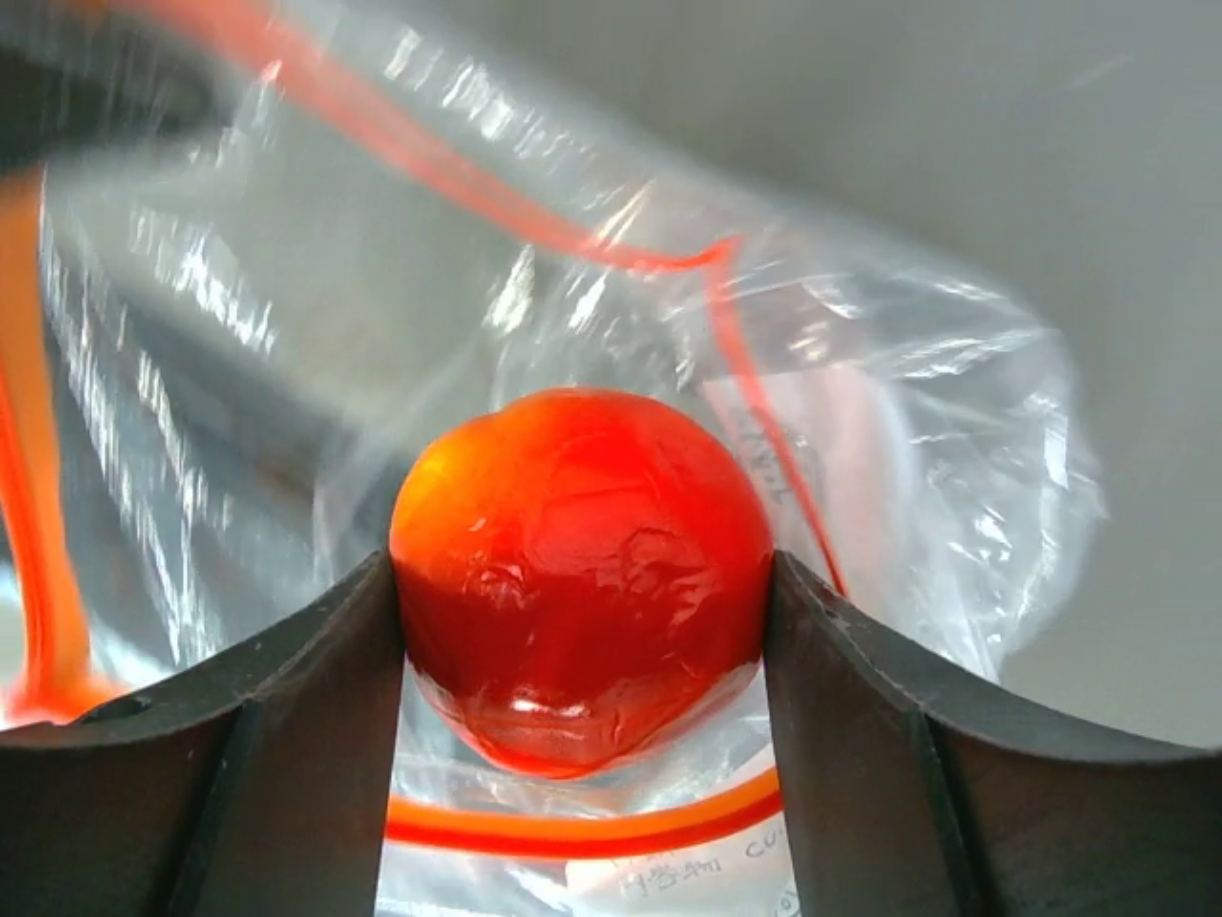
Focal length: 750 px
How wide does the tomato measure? About 2.6 in, judging by the image.
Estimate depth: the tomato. Roughly 4.7 in from the viewpoint.
